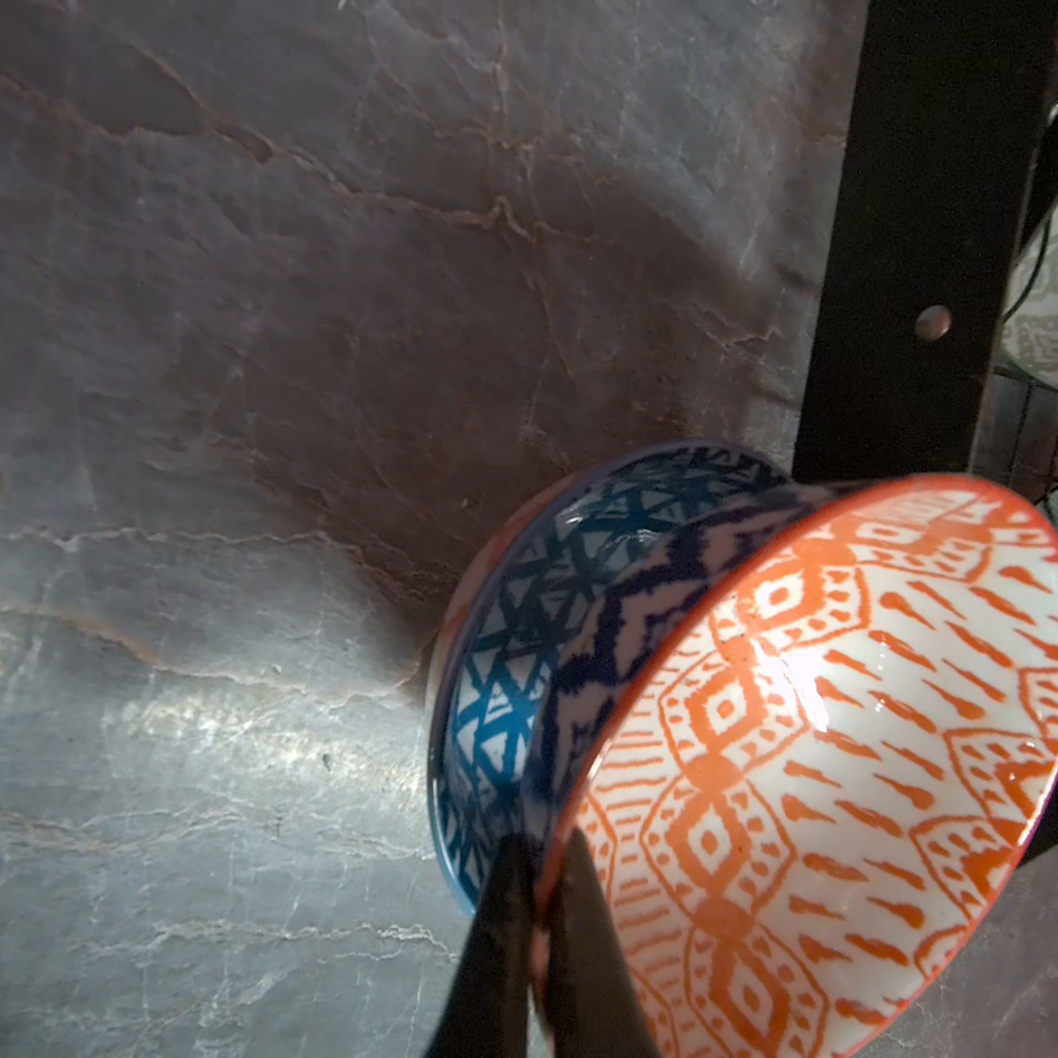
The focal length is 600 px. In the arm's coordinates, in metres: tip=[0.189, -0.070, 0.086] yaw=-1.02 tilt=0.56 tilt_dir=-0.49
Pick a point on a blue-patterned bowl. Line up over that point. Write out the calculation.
Blue-patterned bowl: pixel (504, 659)
Where the gripper would land: (393, 672)
Gap right in the image ≈ 0.003 m
Gap up in the image ≈ 0.026 m
Image right, in the arm's axes = (cos(yaw), sin(yaw)) = (cos(-1.02), sin(-1.02)) = (0.523, -0.852)
Image up, in the arm's axes = (-sin(yaw), cos(yaw)) = (0.852, 0.523)
Move = gap right × image right + gap up × image up = 0.003 × (0.523, -0.852) + 0.026 × (0.852, 0.523) = (0.024, 0.011) m
New position = tip + move = (0.189, -0.070) + (0.024, 0.011) = (0.213, -0.059) m
Distance to move = √(0.024² + 0.011²) = 0.026 m
Lined up to begin with (within 0.02 m)? 0.026 ≥ 0.02, so no
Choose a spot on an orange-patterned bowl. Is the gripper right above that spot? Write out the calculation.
Orange-patterned bowl: pixel (844, 733)
Where the gripper would land: (393, 672)
Gap right in the image ≈ 0.092 m
Gap up in the image ≈ -0.007 m
Image right, in the arm's axes = (cos(yaw), sin(yaw)) = (cos(-1.02), sin(-1.02)) = (0.523, -0.852)
Image up, in the arm's axes = (-sin(yaw), cos(yaw)) = (0.852, 0.523)
Move = gap right × image right + gap up × image up = 0.092 × (0.523, -0.852) + (-0.007) × (0.852, 0.523) = (0.042, -0.082) m
New position = tip + move = (0.189, -0.070) + (0.042, -0.082) = (0.231, -0.152) m
Distance to move = √(0.042² + (-0.082)²) = 0.092 m
Lined up (within 0.02 m)? 0.092 ≥ 0.02, so no
